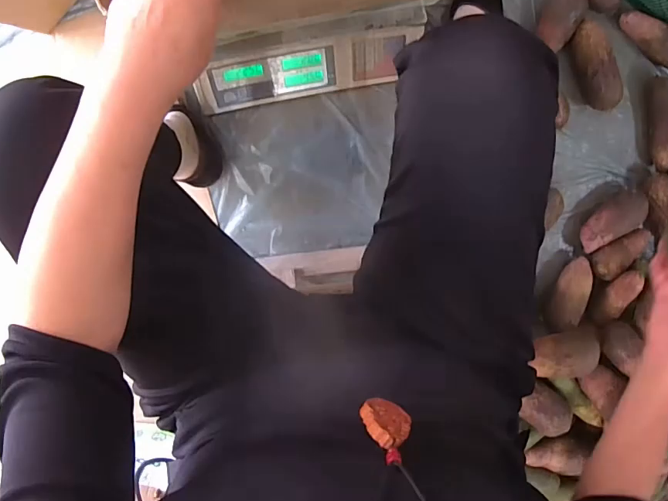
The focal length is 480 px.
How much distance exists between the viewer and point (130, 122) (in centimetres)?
23.8

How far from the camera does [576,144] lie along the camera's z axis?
29.08 inches

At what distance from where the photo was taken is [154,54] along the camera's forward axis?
0.769 ft

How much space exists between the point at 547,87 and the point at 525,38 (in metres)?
0.041

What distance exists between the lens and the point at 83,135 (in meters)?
0.238

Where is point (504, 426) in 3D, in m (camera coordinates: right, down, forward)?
(0.155, 0.166, 0.396)

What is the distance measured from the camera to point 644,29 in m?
0.626

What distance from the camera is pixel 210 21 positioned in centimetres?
25.1

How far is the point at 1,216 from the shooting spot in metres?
0.276

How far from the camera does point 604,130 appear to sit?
73.5 cm

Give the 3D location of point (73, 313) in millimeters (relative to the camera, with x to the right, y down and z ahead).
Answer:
(-155, 42, 253)

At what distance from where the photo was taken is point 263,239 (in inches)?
29.19

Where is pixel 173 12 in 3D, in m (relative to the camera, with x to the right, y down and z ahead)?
(-0.093, -0.134, 0.236)

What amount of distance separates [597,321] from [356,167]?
20.85 inches
